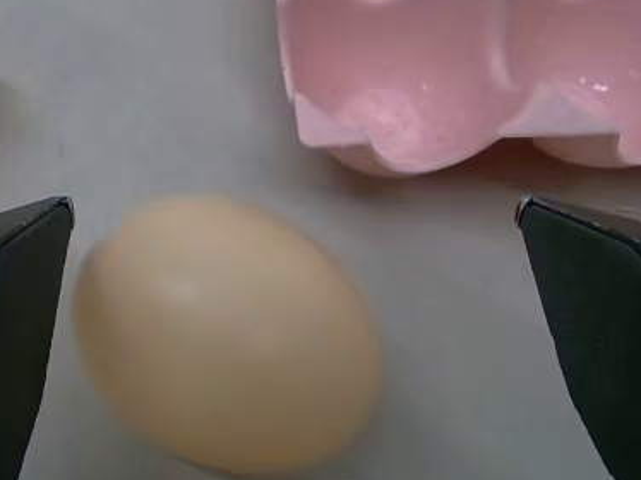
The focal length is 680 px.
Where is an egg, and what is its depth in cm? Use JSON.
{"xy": [228, 340], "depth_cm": 8.9}
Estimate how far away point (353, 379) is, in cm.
9.6
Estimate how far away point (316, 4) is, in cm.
14.1
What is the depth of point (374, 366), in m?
0.10
